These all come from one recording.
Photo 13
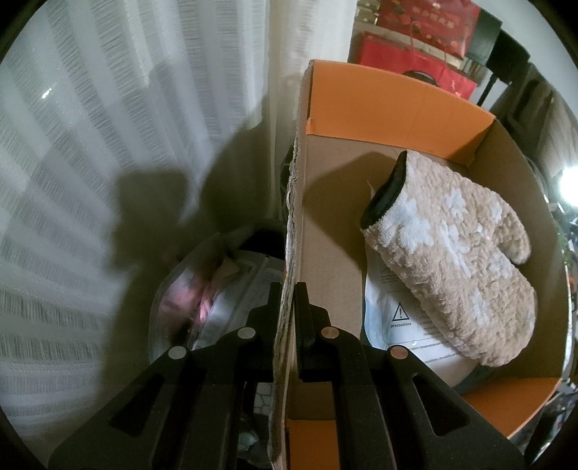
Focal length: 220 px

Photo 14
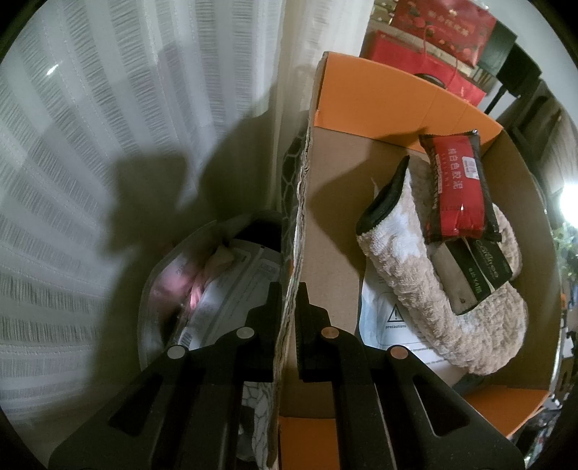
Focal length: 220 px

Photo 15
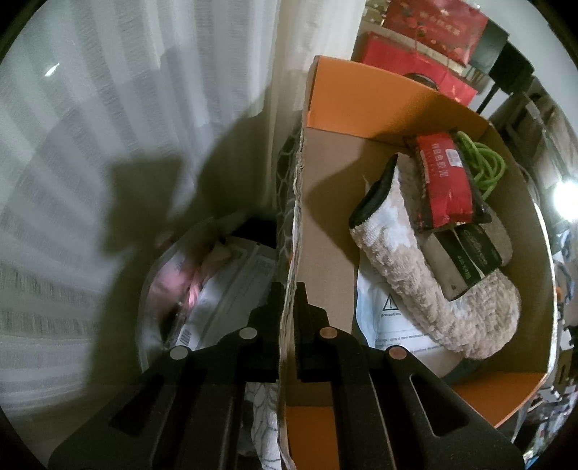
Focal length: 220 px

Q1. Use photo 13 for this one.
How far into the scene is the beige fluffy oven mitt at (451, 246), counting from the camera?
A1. 13.1 cm.

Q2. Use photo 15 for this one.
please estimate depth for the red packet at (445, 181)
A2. 14.1 cm.

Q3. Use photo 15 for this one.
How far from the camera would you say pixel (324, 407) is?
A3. 12.7 cm.

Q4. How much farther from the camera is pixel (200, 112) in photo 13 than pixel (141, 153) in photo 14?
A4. 4.4 cm.

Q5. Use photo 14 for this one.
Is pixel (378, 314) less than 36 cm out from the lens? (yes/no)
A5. Yes.

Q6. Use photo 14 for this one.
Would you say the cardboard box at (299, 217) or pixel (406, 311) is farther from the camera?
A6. Pixel (406, 311).

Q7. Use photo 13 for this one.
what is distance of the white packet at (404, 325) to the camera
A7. 14.6 cm.

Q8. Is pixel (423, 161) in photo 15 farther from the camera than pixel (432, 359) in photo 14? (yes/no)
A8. Yes.

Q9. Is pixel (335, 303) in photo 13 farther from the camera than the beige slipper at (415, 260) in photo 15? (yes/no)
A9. Yes.

